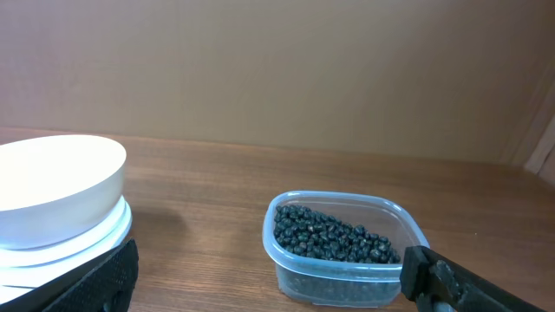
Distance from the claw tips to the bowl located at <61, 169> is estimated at 39.5 cm.
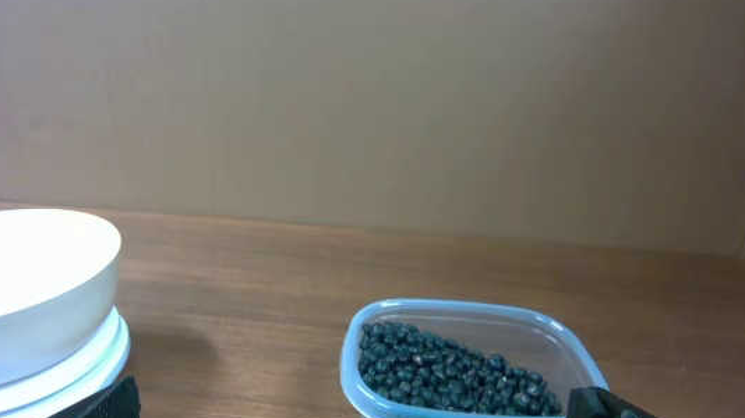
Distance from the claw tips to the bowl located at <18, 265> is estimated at 39.4 cm.
